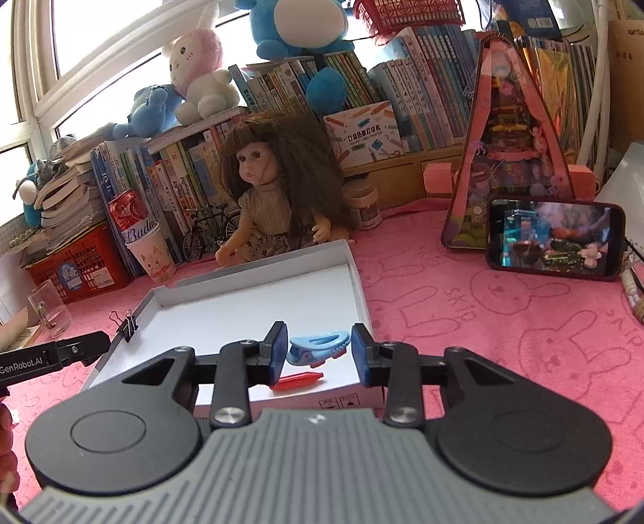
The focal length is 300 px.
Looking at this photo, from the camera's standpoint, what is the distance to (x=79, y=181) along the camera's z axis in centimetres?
46.1

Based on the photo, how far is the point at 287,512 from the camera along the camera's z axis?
0.106 ft

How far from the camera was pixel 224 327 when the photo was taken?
0.333 meters

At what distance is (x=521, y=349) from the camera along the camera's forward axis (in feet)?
0.635

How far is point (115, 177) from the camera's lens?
490 mm

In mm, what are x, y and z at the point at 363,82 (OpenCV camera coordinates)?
(83, -318, 478)

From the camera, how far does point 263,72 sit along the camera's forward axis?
0.480 metres

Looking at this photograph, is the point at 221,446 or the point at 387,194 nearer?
the point at 221,446

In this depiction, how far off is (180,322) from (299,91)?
1.426 feet

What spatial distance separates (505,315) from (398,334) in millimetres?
103

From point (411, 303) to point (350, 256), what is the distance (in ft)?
0.293

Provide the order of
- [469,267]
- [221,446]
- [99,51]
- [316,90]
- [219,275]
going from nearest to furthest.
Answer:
[221,446] < [469,267] < [219,275] < [316,90] < [99,51]

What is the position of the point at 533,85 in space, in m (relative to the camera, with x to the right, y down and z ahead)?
(0.213, -0.169, 0.203)

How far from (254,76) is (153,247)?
368mm

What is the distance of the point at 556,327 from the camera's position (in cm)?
19.4

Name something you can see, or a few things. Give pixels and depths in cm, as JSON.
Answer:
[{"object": "phone", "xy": [554, 242], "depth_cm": 24.1}, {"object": "light blue hair clip", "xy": [320, 346], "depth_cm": 14.0}]

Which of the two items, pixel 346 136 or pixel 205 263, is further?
pixel 205 263

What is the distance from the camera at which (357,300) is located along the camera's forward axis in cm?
30.5
